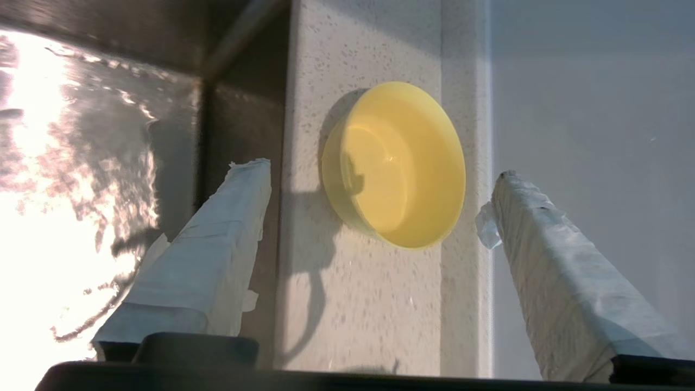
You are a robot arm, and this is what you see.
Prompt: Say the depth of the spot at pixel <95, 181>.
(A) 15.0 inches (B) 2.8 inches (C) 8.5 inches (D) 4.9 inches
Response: (A) 15.0 inches

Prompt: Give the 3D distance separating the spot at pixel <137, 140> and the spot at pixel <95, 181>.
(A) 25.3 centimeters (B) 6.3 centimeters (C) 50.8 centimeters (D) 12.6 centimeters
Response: (B) 6.3 centimeters

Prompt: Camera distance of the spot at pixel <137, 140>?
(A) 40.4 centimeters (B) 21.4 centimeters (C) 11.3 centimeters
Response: (A) 40.4 centimeters

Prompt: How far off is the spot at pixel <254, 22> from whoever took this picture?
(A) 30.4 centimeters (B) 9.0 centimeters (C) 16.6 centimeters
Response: (A) 30.4 centimeters

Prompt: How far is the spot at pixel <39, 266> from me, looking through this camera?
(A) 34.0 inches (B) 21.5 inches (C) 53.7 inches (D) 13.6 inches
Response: (D) 13.6 inches

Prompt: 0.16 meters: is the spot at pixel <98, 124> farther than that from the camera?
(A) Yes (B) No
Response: (A) Yes

